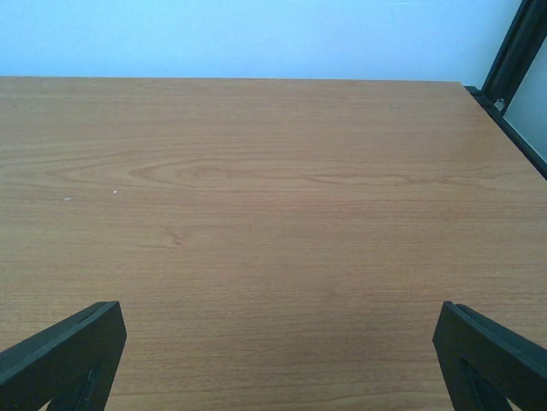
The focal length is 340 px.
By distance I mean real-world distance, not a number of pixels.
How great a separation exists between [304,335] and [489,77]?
17.30 inches

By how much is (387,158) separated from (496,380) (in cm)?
26.0

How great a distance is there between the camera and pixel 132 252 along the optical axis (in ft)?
0.75

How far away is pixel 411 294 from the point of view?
0.21 metres

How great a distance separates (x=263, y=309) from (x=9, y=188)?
0.767ft

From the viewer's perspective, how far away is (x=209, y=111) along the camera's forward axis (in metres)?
0.37

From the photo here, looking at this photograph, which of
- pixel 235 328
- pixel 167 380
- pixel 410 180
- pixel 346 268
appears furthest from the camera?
pixel 410 180

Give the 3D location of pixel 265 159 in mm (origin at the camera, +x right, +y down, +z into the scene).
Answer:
(-7, -41, 306)

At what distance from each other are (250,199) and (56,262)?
0.452 ft

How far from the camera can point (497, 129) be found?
349mm

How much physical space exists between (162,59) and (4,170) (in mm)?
229

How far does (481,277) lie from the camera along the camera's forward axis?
0.21 meters

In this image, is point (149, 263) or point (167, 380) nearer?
point (167, 380)

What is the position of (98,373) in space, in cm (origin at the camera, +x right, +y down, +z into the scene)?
(-4.3, 4.2, 8.4)

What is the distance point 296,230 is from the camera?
24.4cm

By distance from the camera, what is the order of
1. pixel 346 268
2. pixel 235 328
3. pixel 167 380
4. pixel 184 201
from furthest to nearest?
pixel 184 201 > pixel 346 268 > pixel 235 328 > pixel 167 380

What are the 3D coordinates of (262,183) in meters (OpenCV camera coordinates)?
(-0.009, -0.018, 0.282)

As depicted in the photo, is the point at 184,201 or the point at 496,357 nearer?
the point at 496,357

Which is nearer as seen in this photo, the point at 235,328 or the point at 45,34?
the point at 235,328

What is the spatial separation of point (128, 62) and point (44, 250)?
301mm

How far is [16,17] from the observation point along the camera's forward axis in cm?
40.1

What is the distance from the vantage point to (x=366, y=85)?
423 mm

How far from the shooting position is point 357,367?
0.17 meters
